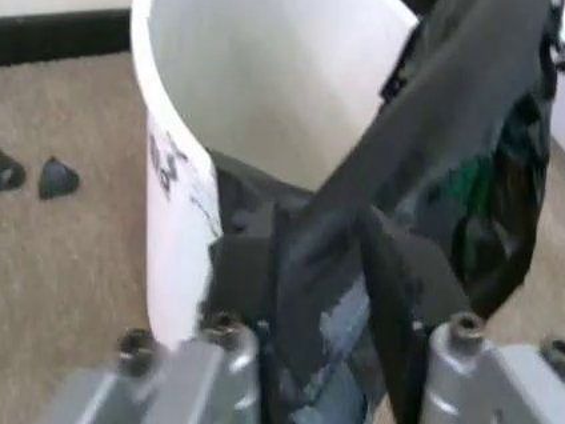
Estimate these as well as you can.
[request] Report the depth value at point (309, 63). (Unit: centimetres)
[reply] Point (309, 63) sits about 44.2 centimetres away.
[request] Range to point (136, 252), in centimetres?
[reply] Its depth is about 49.0 centimetres.
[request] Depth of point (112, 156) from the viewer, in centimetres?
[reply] Roughly 54.5 centimetres.
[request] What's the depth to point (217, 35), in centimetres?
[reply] Estimated at 39.1 centimetres.
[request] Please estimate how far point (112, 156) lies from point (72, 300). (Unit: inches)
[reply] It's about 6.2 inches.
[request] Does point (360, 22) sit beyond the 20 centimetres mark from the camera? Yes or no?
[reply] Yes.
